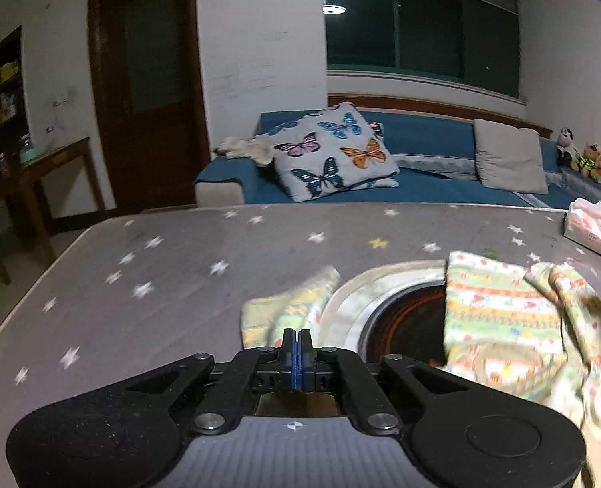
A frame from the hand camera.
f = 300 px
A string stretched from the blue sofa located at <426, 183> to the grey star-patterned table located at <198, 263> would measure 1.49 m.
The camera's distance to the butterfly cushion located at <334, 151> comes out to 1.39 m.
From the lens, the blue sofa located at <426, 183> is about 1.54 m away.
Between the butterfly cushion located at <334, 151> and the plain beige cushion located at <510, 159>, the distance is 1.20 m.
Seen from the camera, the plain beige cushion located at <510, 159> lies further off than the grey star-patterned table located at <198, 263> by about 1.15 m.
